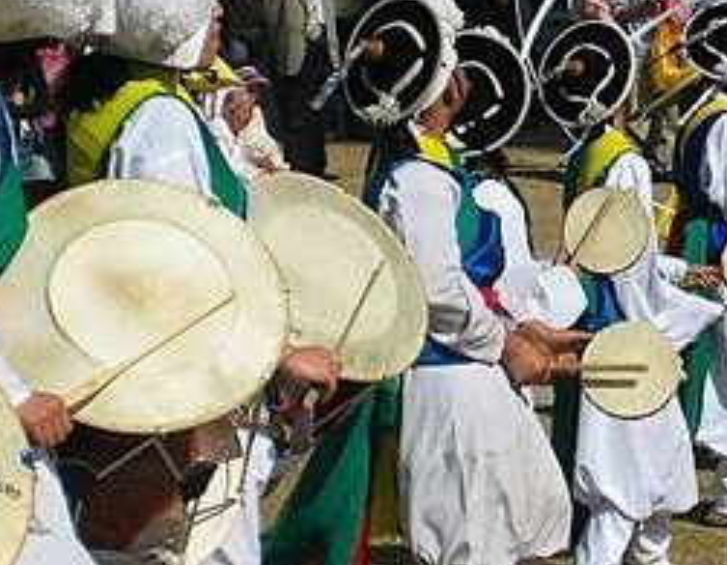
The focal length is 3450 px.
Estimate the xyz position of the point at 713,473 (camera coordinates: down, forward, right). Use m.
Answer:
(0.69, 12.35, 1.26)

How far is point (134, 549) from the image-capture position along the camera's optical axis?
19.9 ft

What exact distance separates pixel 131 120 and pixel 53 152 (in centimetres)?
36

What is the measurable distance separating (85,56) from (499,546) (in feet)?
6.78

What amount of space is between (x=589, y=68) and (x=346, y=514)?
2308mm

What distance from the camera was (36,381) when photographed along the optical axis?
548 centimetres

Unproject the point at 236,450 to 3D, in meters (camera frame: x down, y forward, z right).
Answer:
(0.31, 6.39, -0.23)

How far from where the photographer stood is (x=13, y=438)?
4787mm

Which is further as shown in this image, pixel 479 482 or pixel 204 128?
pixel 479 482

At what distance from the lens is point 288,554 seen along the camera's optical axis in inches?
328

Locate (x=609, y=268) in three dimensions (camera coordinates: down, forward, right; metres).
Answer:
(-0.04, 9.35, 0.67)

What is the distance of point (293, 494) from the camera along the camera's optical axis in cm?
842

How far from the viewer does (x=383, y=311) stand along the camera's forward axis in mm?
7345

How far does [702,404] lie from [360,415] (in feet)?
9.86

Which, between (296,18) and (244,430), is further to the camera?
(296,18)

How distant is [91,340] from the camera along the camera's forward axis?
5.55 metres

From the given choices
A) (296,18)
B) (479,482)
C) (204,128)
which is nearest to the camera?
(204,128)

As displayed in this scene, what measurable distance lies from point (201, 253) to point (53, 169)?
119 centimetres

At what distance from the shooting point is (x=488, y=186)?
843 cm

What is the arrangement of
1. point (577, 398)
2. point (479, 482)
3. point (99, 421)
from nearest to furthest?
point (99, 421), point (479, 482), point (577, 398)

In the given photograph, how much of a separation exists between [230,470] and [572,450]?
3.73 meters

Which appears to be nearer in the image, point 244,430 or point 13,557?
point 13,557

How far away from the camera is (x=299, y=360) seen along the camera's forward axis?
6496 mm
